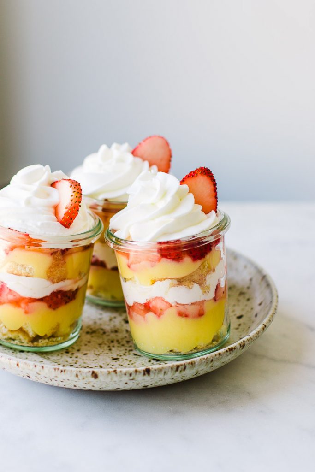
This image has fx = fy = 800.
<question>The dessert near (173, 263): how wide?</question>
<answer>Something like 7.5 cm.</answer>
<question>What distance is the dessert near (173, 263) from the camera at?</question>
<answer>The camera is 54.2 cm from the dessert near (173, 263).</answer>
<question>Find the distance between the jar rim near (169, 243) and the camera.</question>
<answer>The depth is 54.0 cm.</answer>
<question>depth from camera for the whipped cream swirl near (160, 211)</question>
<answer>The depth is 55.0 cm.</answer>
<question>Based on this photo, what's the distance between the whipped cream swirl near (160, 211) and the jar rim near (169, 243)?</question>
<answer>It comes to 2.5 cm.</answer>
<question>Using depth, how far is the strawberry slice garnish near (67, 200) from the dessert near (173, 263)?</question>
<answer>Roughly 8.8 cm.</answer>
